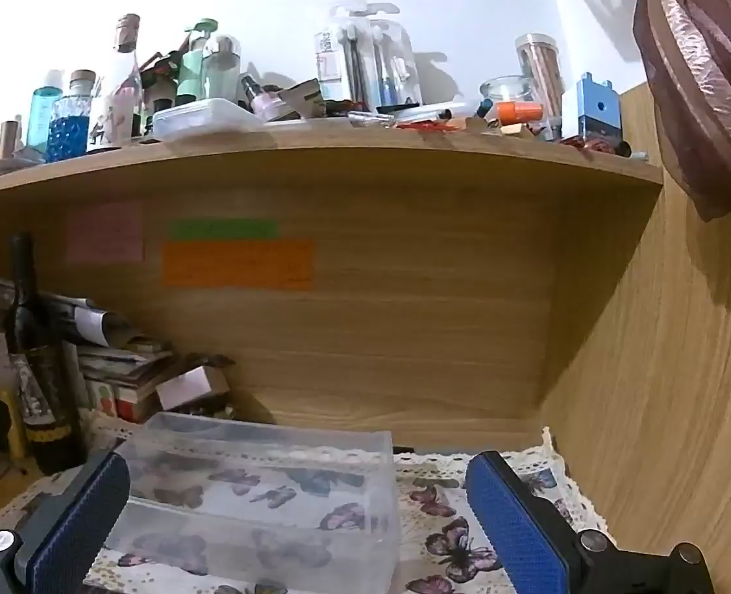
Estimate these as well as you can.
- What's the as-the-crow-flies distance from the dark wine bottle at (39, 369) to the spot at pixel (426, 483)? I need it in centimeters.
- Roughly 45.3 centimeters.
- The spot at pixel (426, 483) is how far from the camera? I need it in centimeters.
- Maybe 41.6 centimeters.
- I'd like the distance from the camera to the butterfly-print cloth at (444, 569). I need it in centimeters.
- Close to 28.4 centimeters.
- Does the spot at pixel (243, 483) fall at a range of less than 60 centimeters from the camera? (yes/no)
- yes
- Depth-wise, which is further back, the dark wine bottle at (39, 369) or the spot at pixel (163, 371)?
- The spot at pixel (163, 371) lies farther out.
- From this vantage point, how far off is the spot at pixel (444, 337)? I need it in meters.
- I'd say 0.502 meters.
